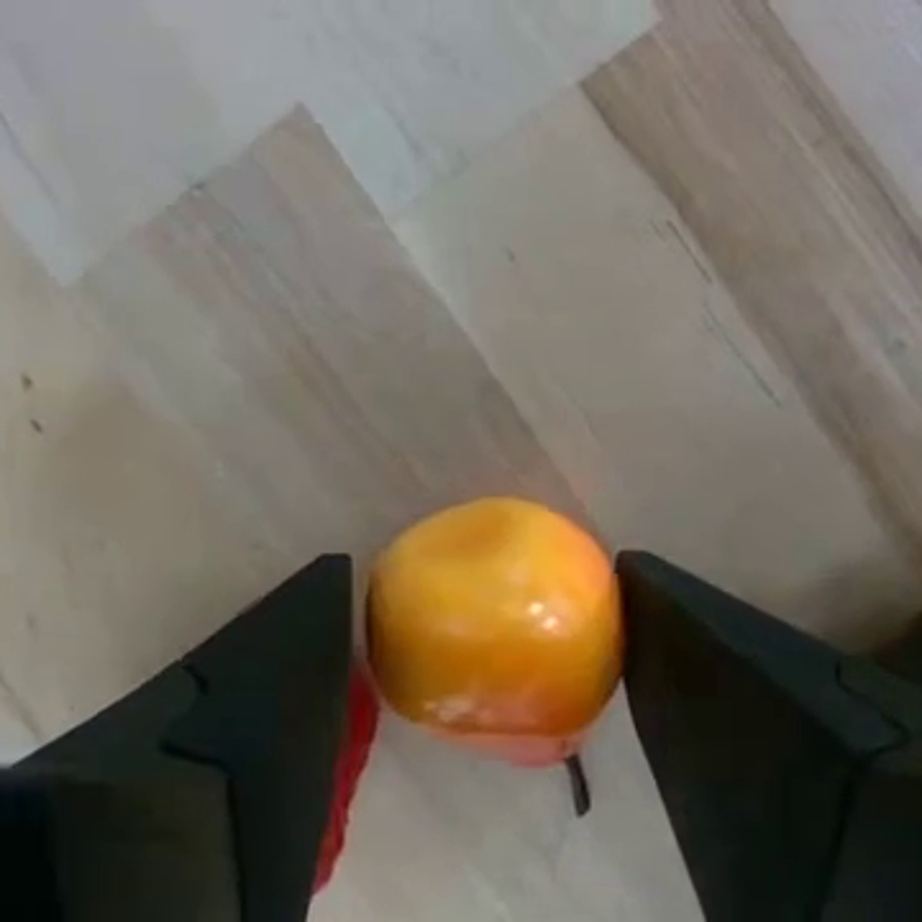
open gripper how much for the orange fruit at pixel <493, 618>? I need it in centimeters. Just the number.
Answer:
3.0
